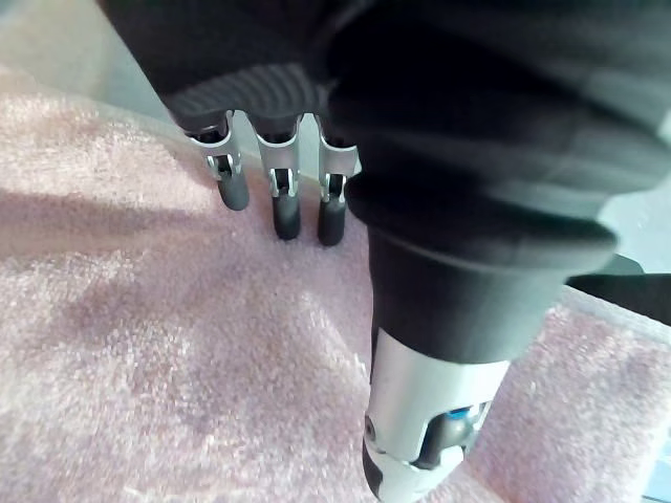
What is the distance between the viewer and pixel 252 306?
0.481 feet

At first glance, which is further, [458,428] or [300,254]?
[300,254]

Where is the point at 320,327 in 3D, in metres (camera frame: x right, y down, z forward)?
(-0.011, 0.031, 0.147)

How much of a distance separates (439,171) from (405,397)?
0.052 metres

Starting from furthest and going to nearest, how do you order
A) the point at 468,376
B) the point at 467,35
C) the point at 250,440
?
the point at 250,440 > the point at 468,376 > the point at 467,35

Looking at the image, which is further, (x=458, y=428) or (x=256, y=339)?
(x=256, y=339)

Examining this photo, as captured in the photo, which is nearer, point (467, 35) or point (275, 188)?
point (467, 35)

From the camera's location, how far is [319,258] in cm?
16.0

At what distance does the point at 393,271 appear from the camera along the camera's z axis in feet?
0.199

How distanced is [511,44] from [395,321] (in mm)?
48

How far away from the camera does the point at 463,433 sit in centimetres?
7.6

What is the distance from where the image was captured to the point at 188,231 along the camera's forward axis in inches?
6.04

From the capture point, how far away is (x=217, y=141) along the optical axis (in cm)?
12.6

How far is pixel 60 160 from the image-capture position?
15.5 cm

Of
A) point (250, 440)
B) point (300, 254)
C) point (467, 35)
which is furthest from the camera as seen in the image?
point (300, 254)

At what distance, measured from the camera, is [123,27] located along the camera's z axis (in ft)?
0.203

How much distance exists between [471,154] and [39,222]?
0.597 ft

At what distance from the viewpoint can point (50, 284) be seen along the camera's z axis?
0.426ft

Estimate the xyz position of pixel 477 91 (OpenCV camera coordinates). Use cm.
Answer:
(1.8, -2.3, 4.4)

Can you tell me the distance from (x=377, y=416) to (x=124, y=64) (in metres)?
0.182

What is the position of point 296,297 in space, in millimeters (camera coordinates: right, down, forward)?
(-23, 17, 152)

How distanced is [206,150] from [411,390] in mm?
117

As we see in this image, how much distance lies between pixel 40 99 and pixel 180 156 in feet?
0.216
